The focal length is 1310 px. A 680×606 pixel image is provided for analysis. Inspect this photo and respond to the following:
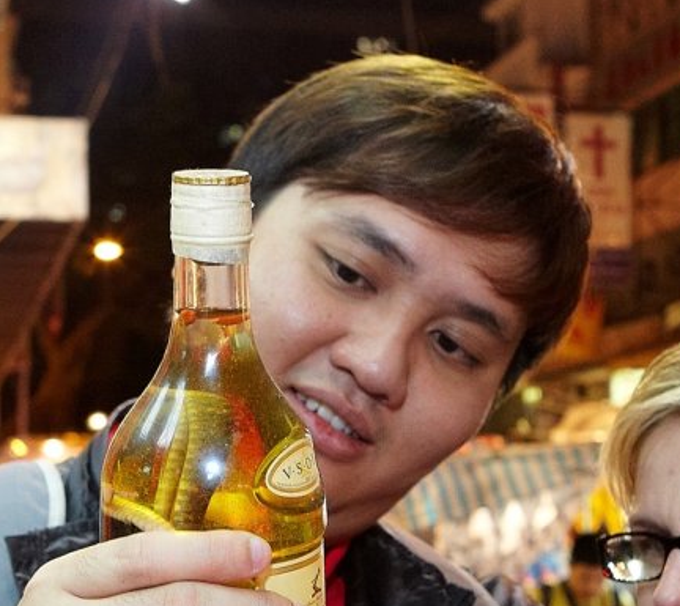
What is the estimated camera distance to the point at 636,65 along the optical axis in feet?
77.5

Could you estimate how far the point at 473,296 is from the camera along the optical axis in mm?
2360

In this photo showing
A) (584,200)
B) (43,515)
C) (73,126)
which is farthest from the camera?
(73,126)

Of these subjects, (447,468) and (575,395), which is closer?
(447,468)

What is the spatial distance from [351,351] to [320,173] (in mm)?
396

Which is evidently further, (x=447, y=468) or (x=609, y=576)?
(x=447, y=468)

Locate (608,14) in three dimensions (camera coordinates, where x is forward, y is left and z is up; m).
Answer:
(24.69, -4.98, 5.35)

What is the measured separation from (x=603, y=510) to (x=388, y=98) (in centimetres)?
1045

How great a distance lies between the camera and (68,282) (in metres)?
24.7

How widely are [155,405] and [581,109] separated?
42.5ft

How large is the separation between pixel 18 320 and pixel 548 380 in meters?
11.7

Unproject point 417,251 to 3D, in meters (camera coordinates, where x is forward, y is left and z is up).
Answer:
(2.33, -0.14, 0.09)

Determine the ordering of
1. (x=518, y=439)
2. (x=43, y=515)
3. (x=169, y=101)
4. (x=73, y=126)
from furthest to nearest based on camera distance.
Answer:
(x=169, y=101)
(x=518, y=439)
(x=73, y=126)
(x=43, y=515)

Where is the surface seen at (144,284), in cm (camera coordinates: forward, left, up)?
(2475, 370, 36)

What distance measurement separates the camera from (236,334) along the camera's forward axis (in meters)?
1.54

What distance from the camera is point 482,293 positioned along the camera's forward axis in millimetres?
2370

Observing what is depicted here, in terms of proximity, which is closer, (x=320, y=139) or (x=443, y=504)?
(x=320, y=139)

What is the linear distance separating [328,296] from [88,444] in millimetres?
484

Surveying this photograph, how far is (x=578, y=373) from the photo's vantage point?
22934mm

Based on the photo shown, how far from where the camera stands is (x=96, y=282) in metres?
25.0

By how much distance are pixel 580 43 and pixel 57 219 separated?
13.3 meters

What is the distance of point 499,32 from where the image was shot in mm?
30687

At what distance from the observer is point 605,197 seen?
13.6m
